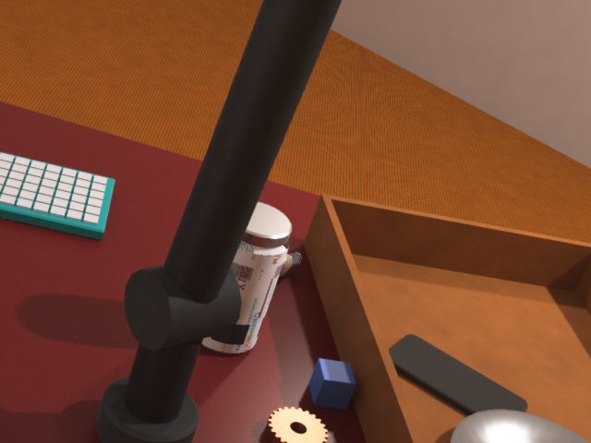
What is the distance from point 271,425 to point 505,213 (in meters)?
2.91

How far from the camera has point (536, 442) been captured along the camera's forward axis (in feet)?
3.65

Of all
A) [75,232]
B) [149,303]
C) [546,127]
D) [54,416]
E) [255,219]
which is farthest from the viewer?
[546,127]

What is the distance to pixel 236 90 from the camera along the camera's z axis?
0.77 m

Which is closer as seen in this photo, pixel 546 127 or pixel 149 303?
pixel 149 303

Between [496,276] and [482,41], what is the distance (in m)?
3.33

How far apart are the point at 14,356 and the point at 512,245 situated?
679 millimetres

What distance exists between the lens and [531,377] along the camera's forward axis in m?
1.23

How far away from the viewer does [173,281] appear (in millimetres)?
859

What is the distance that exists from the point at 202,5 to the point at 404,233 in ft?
11.80

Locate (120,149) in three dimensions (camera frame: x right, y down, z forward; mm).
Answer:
(-234, -97, 1425)

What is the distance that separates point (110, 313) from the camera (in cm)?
110.5

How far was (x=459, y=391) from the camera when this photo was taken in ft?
3.77

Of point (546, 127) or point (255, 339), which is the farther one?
point (546, 127)

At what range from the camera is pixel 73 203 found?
4.057 feet

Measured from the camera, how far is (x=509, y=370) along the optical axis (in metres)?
1.23

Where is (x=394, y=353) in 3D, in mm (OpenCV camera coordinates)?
(110, 145, 1178)

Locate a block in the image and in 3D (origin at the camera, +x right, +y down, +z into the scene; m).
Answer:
(331, 384), at (0.036, 0.162, 1.062)
